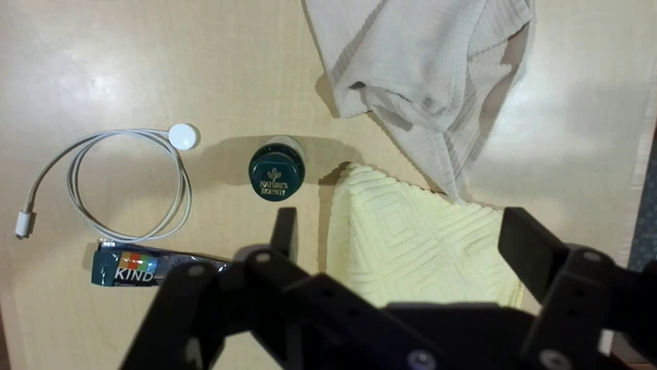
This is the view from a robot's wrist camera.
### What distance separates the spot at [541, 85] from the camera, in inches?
16.4 inches

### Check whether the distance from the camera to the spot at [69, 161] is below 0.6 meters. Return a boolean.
true

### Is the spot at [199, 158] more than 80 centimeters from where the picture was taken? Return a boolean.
false

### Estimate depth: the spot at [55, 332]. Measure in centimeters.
43.7 centimeters

